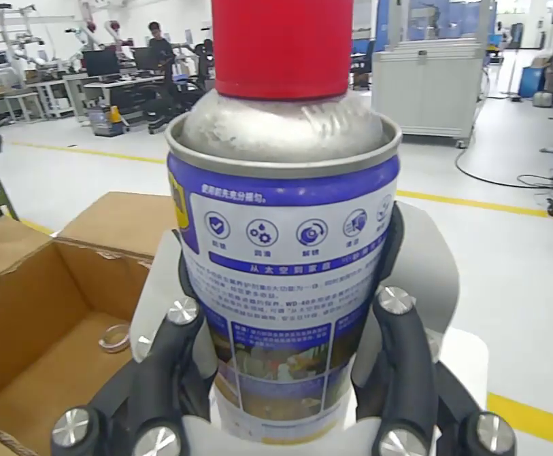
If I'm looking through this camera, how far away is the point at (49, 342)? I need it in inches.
roughly 20.4 in
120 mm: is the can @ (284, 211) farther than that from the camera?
no
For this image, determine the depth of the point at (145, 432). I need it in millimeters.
roughly 63 mm
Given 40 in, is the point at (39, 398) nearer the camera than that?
yes
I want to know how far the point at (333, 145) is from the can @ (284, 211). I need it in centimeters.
roughly 1.9 cm
